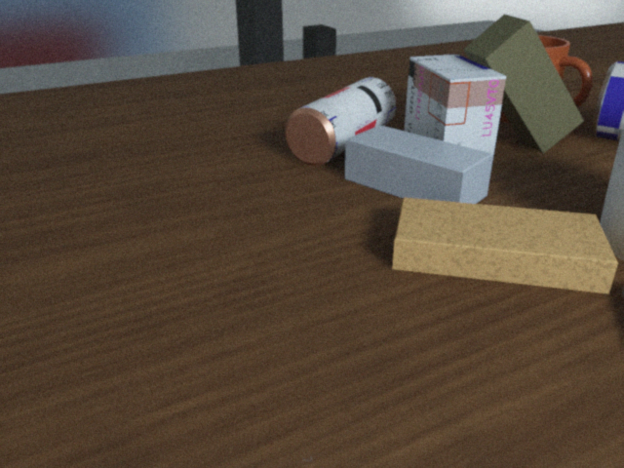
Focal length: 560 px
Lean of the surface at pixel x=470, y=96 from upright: 0°
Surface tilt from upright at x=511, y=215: 90°
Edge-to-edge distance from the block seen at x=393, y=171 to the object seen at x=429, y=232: 2.1 cm
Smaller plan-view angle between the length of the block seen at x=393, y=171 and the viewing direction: 48°
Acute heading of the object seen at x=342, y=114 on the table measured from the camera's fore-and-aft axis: 32°
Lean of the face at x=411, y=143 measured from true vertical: 90°
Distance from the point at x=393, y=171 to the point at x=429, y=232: 10.4 cm
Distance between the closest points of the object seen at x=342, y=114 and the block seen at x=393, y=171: 1.9 cm
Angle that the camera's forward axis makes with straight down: 61°
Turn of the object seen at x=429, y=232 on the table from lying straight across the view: 13°
